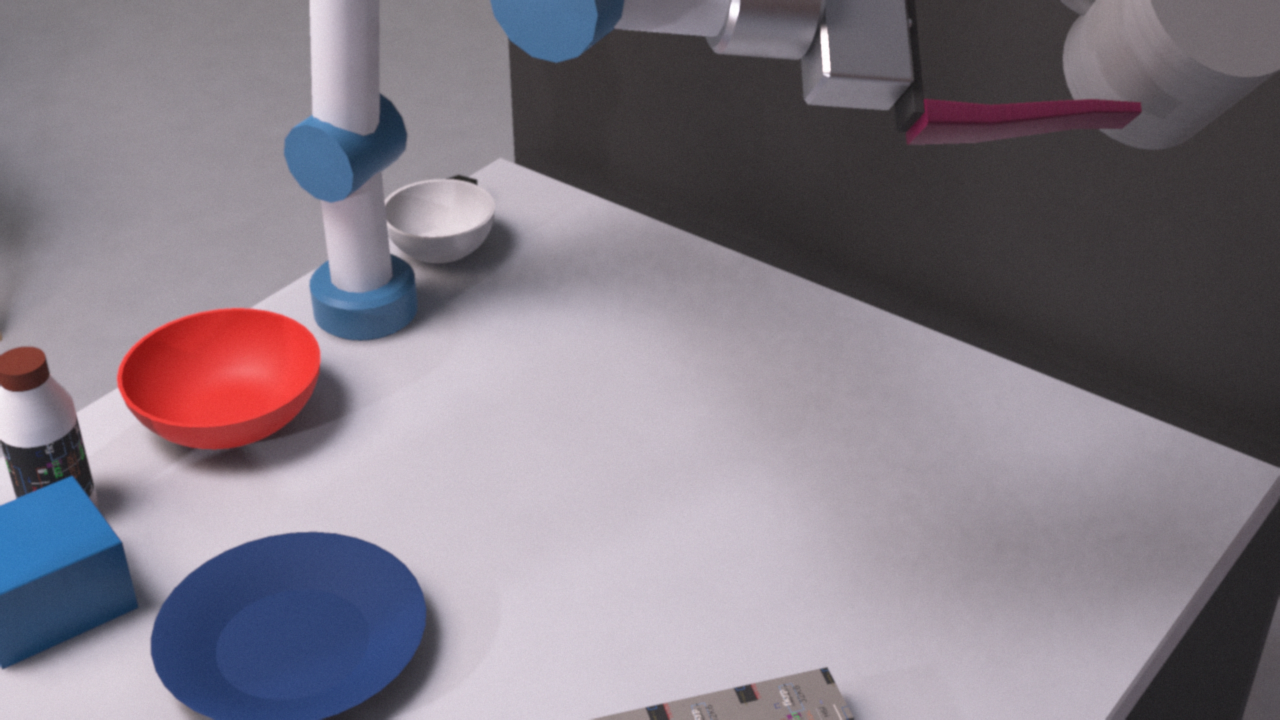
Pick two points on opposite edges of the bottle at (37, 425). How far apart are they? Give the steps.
Actual size ≈ 8.9 cm
Edge pixels: (18, 347), (52, 483)
Size in the image = √((52 − 18)² + (483 − 347)²) = 140 px
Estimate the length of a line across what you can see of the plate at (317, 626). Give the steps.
Actual size ≈ 16.0 cm
Edge pixels: (153, 626), (424, 626)
Size in the image = 424 − 153 = 271 px
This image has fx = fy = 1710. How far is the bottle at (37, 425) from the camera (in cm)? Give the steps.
Distance = focal length × actual size ÷ size in the image = 1710 × 8.9 ÷ 140 = 108.7 cm
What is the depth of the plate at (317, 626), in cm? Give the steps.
Distance = focal length × actual size ÷ size in the image = 1710 × 16.0 ÷ 271 = 101.0 cm
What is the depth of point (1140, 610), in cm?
104.5
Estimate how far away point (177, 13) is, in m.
3.595
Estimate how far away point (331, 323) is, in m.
1.267
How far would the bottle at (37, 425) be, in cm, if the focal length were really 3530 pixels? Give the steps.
Distance = focal length × actual size ÷ size in the image = 3530 × 8.9 ÷ 140 = 224.4 cm
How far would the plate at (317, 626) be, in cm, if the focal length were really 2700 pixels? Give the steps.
Distance = focal length × actual size ÷ size in the image = 2700 × 16.0 ÷ 271 = 159.4 cm
